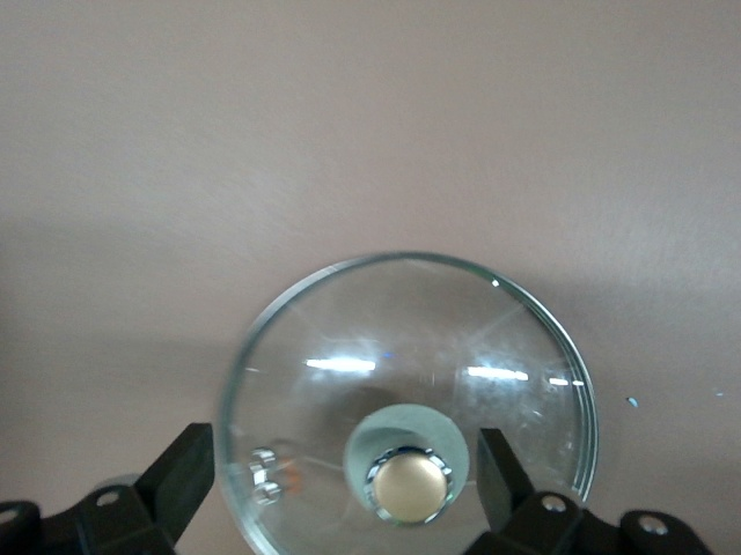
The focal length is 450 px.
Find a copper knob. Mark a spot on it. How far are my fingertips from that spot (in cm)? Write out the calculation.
Where the fingertips would meet: pixel (346, 451), depth ~ 16.4 cm
Copper knob: pixel (408, 485), depth ~ 23.0 cm
Forward = object depth - fingertip depth = 23.0 - 16.4 = 6.6 cm
Right of the fingertips ~ 2.8 cm
Down from the fingertips ~ 4.2 cm
Straight-line distance = sqrt(forward**2 + right**2 + down**2) = sqrt(6.6**2 + 2.8**2 + 4.2**2) = 8.3 cm
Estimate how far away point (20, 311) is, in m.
0.29
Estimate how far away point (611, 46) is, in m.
0.27
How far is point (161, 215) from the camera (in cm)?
28.4
